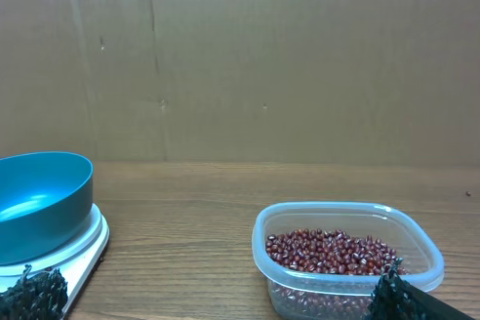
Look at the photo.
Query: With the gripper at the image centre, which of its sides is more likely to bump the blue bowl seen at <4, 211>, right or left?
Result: left
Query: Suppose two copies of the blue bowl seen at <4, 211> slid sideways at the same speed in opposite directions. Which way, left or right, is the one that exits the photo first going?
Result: left
